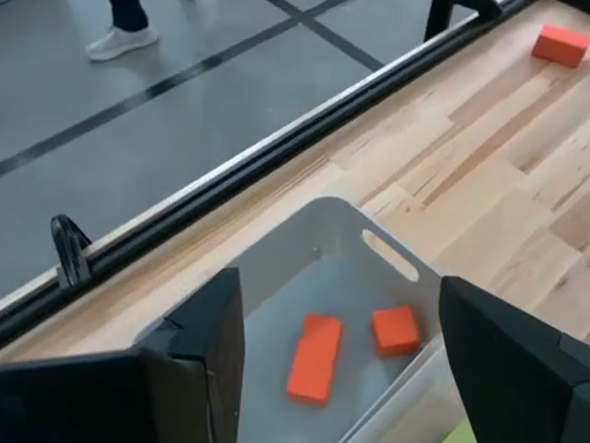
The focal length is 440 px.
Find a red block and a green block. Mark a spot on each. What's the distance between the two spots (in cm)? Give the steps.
Red block: pixel (563, 44), depth ≈ 55.5 cm
Green block: pixel (460, 436), depth ≈ 30.6 cm
Difference in the image plane ≈ 42.9 cm
Depth difference = 55.5 − 30.6 = 24.9 cm
Total distance = √(difference in the image plane² + depth difference²) = √(42.9² + 24.9²) = 49.6 cm
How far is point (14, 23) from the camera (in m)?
2.154
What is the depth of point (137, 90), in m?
1.870
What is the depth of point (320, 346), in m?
0.329
